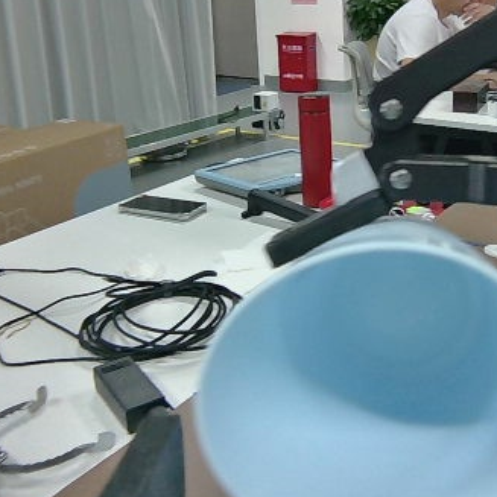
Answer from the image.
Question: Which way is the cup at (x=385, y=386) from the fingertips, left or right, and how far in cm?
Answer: Probably 0.2 cm left.

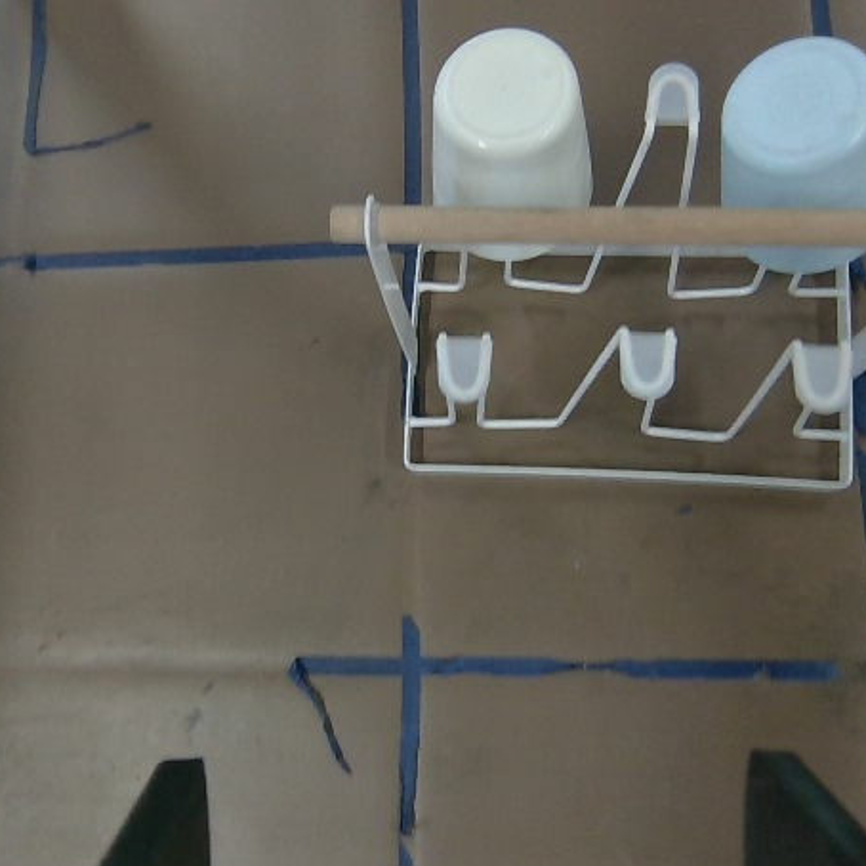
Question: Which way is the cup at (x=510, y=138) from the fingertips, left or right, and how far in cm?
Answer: Probably 3.0 cm right.

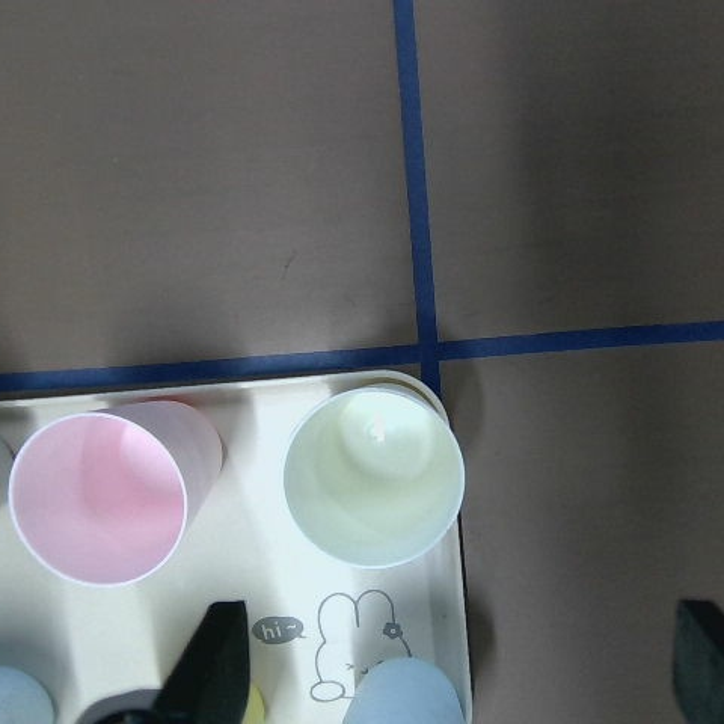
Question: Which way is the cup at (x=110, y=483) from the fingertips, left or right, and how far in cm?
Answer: Probably 16.6 cm left.

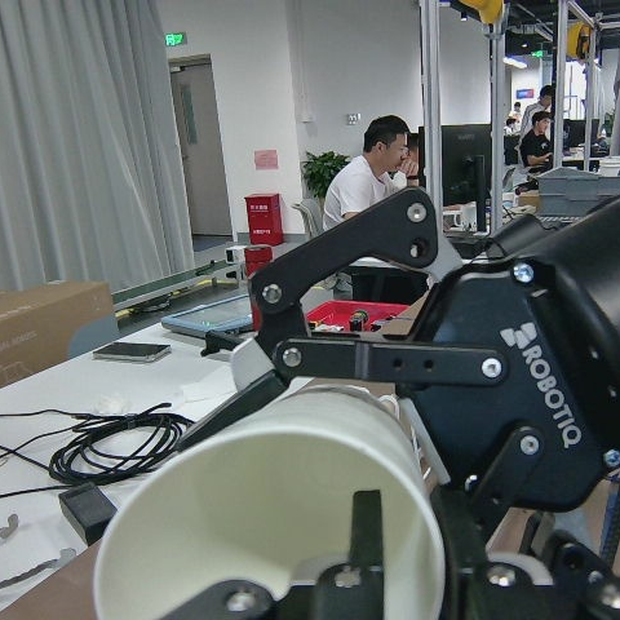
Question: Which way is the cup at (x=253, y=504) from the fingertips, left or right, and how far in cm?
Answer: Probably 5.1 cm left.

